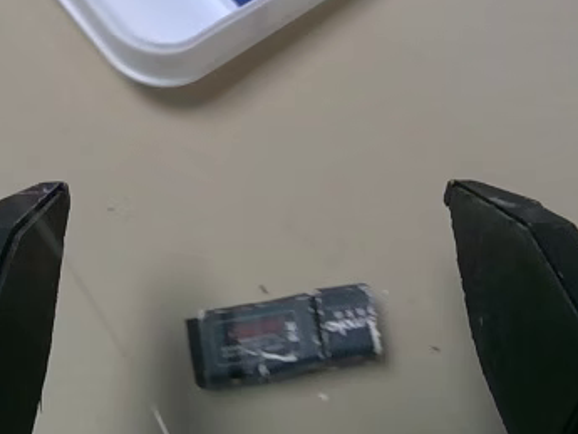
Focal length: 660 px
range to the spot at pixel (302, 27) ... 19.4 cm
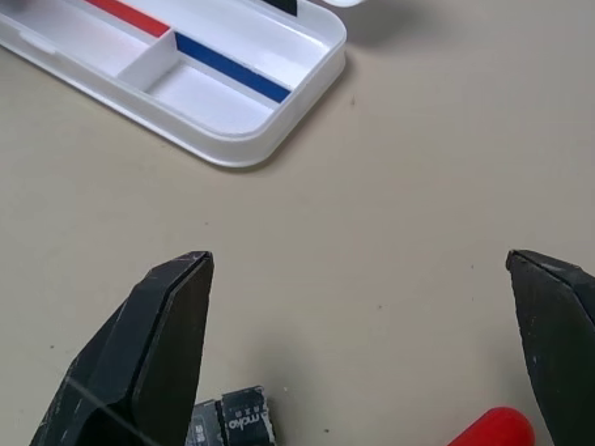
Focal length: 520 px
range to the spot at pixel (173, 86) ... 21.9 cm
